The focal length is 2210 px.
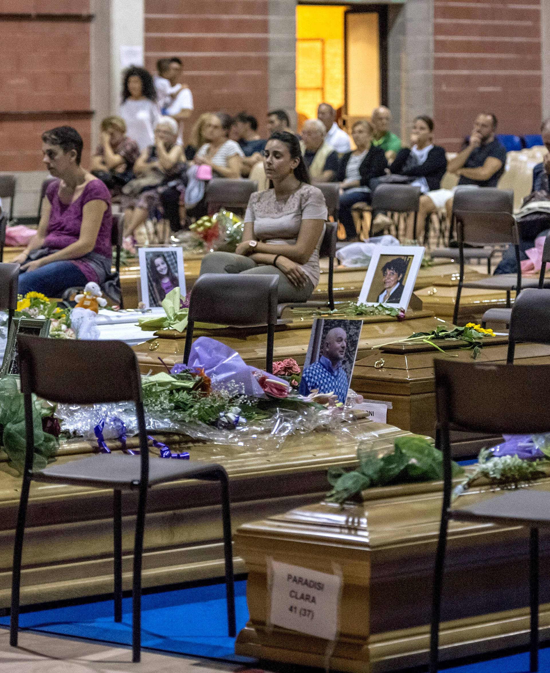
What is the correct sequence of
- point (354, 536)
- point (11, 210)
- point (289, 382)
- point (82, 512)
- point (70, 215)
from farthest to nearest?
1. point (11, 210)
2. point (70, 215)
3. point (289, 382)
4. point (82, 512)
5. point (354, 536)

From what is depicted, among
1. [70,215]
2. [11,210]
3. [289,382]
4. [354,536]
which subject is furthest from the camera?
[11,210]

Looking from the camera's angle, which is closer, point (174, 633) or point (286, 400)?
point (174, 633)

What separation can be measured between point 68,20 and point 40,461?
1548 centimetres

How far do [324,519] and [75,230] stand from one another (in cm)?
571

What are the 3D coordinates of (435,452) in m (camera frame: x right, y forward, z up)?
(0.39, 5.38, -0.28)

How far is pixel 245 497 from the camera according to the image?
241 inches

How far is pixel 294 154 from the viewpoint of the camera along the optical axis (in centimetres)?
931

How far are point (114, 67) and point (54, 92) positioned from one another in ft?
2.02

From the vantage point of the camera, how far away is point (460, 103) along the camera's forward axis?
24.4 m

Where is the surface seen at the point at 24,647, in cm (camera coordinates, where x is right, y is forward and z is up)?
(-57, 498, -70)

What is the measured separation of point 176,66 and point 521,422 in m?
16.3

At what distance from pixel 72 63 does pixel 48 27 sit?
0.44m

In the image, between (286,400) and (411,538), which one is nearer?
(411,538)

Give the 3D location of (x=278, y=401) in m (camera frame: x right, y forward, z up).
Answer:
(0.01, 6.76, -0.20)

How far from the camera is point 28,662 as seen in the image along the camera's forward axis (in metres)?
4.79

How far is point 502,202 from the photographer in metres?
12.1

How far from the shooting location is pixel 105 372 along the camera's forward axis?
485 centimetres

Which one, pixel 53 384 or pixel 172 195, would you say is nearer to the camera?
pixel 53 384

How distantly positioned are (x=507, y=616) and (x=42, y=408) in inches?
62.7

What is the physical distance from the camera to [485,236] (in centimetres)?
1097

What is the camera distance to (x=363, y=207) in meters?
17.0

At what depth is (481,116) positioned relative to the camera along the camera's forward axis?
16.1 meters
